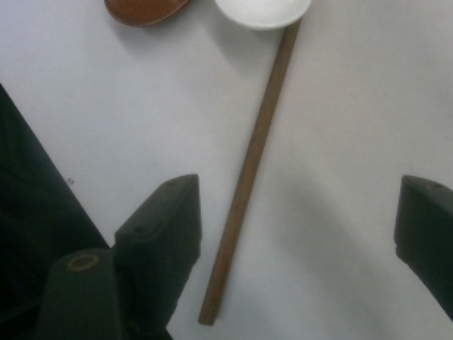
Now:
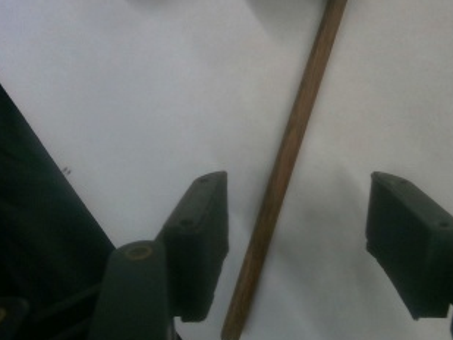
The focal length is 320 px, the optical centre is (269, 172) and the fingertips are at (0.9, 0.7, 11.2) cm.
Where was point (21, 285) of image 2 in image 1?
[20, 293]
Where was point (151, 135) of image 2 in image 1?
[141, 150]
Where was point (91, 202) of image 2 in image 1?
[90, 207]
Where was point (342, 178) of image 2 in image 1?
[301, 182]
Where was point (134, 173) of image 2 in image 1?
[126, 182]
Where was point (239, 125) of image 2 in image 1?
[212, 140]
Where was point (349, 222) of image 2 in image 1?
[319, 220]
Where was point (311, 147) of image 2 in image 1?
[271, 157]
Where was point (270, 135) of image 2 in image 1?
[238, 148]
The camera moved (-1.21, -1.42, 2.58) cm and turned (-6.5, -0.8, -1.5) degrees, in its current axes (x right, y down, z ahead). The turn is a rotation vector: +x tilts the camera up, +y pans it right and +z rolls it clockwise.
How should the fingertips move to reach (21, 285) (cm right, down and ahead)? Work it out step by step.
In image 1: (20, 293)
Lens distortion: small
Without the rotation = (20, 293) rotated by (6.5, 0.8, 1.5) degrees = (33, 246)
Shift in y = 246 - 285 = -39 px
Pixels from centre = 246 - 172 = 74 px
Depth = (focal length * move down - pixels from centre * move ahead) / shift = (320 * (-1.42) - 74 * 2.58) / (-39) = (-454.4 - 190.92) / (-39) = -645.32 / (-39) = 16.5 cm
Right of the camera = (x - centre x) * depth / focal length = (21 - 269) * 16.5 / 320 = -12.8 cm
Down from the camera = (y - centre y) * depth / focal length = (285 - 172) * 16.5 / 320 = 5.8 cm
Offset = (right, down, depth) - fingertips = (-12.8, 5.8, 16.5) - (0.9, 0.7, 11.2) = (-13.7, 5.1, 5.3) cm
Would the fingertips close on that exact spot? no
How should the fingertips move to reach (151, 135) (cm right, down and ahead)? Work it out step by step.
In image 1: (141, 150)
Lens distortion: small
Without the rotation = (141, 150) rotated by (6.5, 0.8, 1.5) degrees = (145, 110)
Shift in y = 110 - 135 = -25 px
Pixels from centre = 110 - 172 = -62 px
Depth = (focal length * move down - pixels from centre * move ahead) / shift = (320 * (-1.42) - (-62) * 2.58) / (-25) = (-454.4 - (-159.96)) / (-25) = -294.44 / (-25) = 11.8 cm
Right of the camera = (x - centre x) * depth / focal length = (151 - 269) * 11.8 / 320 = -4.4 cm
Down from the camera = (y - centre y) * depth / focal length = (135 - 172) * 11.8 / 320 = -1.4 cm
Offset = (right, down, depth) - fingertips = (-4.4, -1.4, 11.8) - (0.9, 0.7, 11.2) = (-5.3, -2.1, 0.6) cm
Would the fingertips close on that exact spot? no
